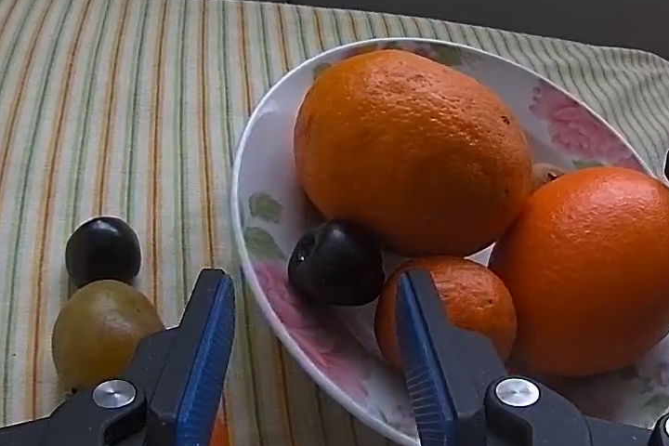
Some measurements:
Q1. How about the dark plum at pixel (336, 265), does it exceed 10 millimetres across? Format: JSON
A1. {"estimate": true}

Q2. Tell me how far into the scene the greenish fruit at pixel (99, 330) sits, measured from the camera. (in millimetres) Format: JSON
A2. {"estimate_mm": 131}

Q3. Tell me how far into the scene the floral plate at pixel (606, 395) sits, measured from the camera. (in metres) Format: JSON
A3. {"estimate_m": 0.151}

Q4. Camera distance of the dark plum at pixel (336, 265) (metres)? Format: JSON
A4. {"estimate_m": 0.143}

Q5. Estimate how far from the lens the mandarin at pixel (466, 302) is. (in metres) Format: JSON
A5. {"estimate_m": 0.134}

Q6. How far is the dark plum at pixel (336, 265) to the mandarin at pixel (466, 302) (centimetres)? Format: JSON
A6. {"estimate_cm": 3.4}

